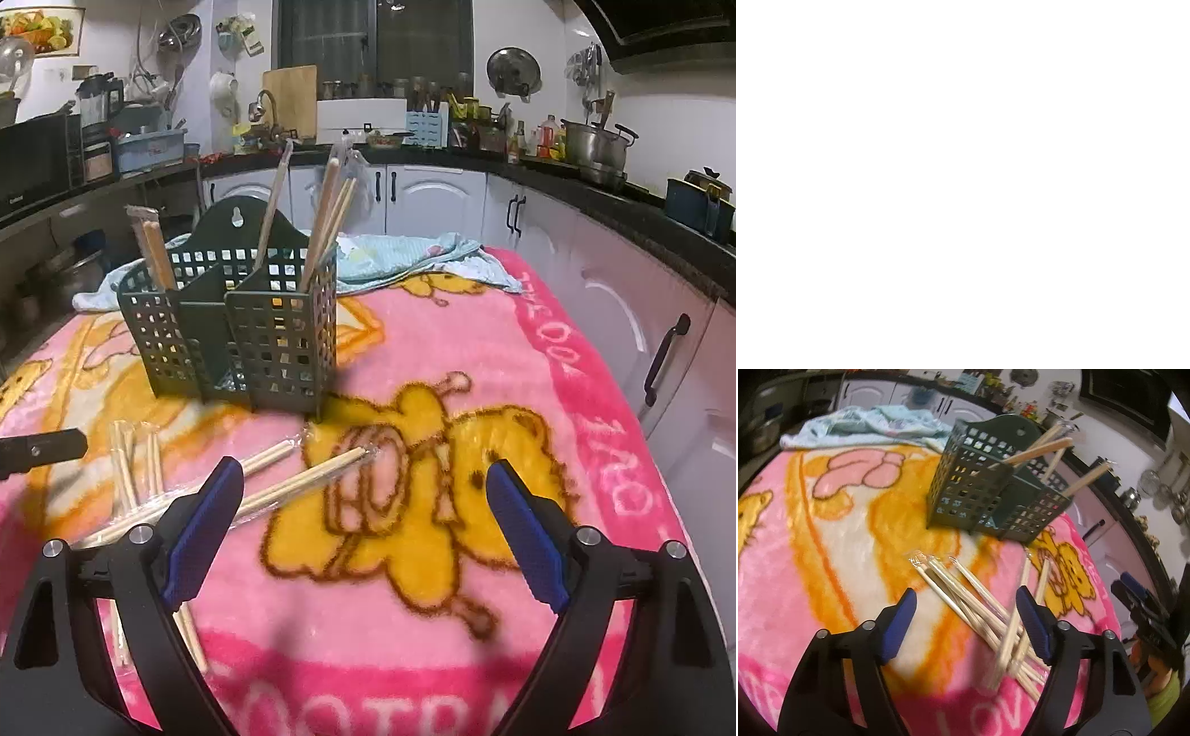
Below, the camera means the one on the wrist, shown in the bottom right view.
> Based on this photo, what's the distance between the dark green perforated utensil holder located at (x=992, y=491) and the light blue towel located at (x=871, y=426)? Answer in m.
0.337
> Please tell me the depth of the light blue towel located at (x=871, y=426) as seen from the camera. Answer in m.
0.279
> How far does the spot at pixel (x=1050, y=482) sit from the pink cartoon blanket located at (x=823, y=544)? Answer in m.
0.319
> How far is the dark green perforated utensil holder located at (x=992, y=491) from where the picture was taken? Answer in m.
0.184
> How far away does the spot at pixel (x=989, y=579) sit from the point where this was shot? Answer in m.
0.201
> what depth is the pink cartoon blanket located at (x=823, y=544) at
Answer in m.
0.134
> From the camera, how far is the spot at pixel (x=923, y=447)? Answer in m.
0.346
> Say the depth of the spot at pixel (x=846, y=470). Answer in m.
0.206
